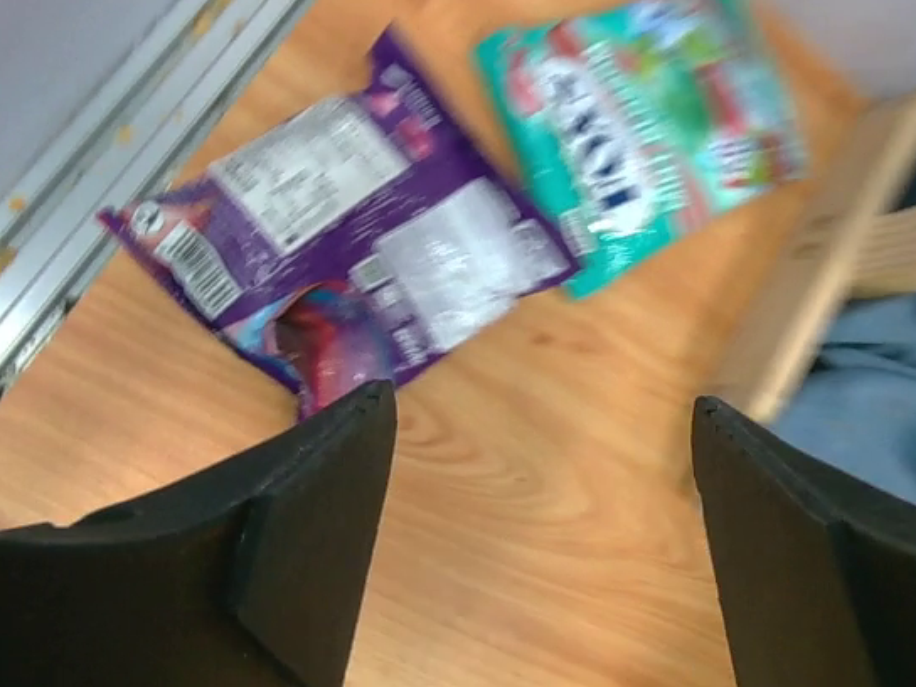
**Question:** To move the view from the purple packet @ column 340, row 246 over to the metal frame rail @ column 149, row 96, should the frame pan left or right? Return JSON.
**Answer:** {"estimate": "left"}

**Question:** Looking at a see-through print of this image from the printed side, is the teal packet @ column 644, row 111 to the left or right of the purple packet @ column 340, row 246? Return JSON.
**Answer:** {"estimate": "right"}

**Question:** Were the photo printed and hung upside down on a wall, which of the teal packet @ column 644, row 111 or the purple packet @ column 340, row 246 would be seen nearer the ceiling? Return JSON.
**Answer:** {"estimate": "the purple packet"}

**Question:** If the teal packet @ column 644, row 111 stays put and the metal frame rail @ column 149, row 96 is nudged sideways toward it, is the metal frame rail @ column 149, row 96 nudged right or left? Return JSON.
**Answer:** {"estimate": "right"}

**Question:** If the items were numbered upward starting from the bottom of the picture, which of the purple packet @ column 340, row 246 or the teal packet @ column 644, row 111 gets the larger number? Return JSON.
**Answer:** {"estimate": "the teal packet"}

